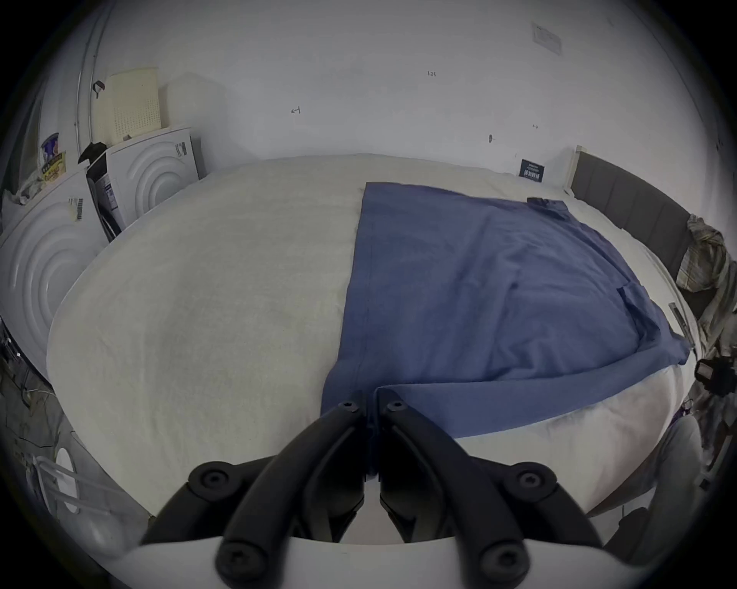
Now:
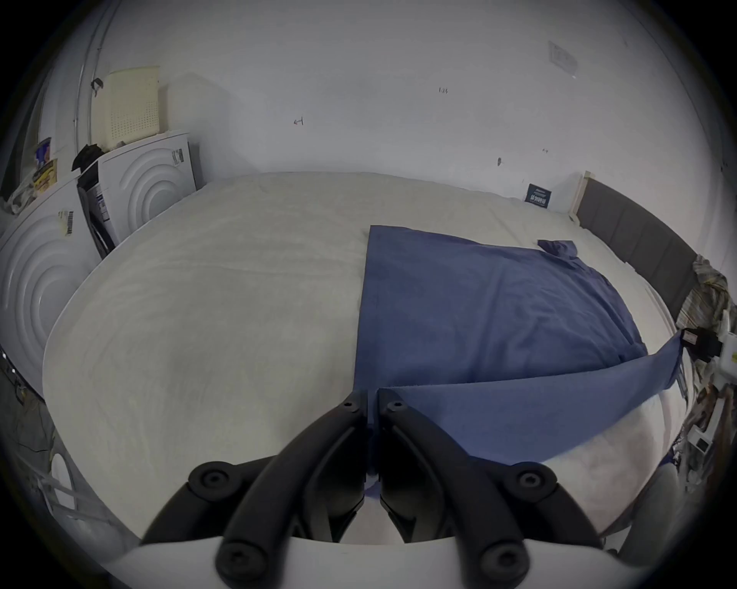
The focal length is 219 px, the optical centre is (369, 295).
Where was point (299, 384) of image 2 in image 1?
[298, 281]
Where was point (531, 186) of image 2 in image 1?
[524, 162]
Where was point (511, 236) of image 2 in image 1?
[501, 194]
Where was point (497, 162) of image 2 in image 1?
[488, 139]
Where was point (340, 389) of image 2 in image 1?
[335, 282]
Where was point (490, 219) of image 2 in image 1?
[480, 183]
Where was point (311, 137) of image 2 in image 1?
[308, 124]
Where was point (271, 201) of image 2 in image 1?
[274, 175]
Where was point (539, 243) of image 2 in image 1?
[529, 200]
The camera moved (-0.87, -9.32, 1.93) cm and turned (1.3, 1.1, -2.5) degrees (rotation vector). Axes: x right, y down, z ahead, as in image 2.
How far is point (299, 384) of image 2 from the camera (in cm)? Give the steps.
Same point in image 1: (298, 281)
Lens distortion: too large to triangulate
Estimated depth ≈ 18.3 cm
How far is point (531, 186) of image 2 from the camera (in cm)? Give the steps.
Same point in image 1: (524, 162)
Lens distortion: too large to triangulate
Estimated depth ≈ 86.9 cm
